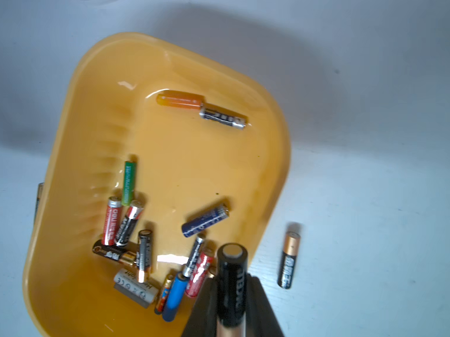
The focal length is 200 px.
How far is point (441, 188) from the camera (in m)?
0.167
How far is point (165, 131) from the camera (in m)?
0.196
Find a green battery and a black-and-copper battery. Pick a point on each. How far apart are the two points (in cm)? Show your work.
Green battery: at (129, 165), depth ≈ 19.7 cm
Black-and-copper battery: at (292, 237), depth ≈ 17.8 cm
Gap across the image ≈ 16.8 cm
Depth gap = 19.7 − 17.8 = 1.9 cm
Distance = √(gap across the image² + depth gap²) = √(16.8² + 1.9²) = 16.9 cm
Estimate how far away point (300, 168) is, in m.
0.182
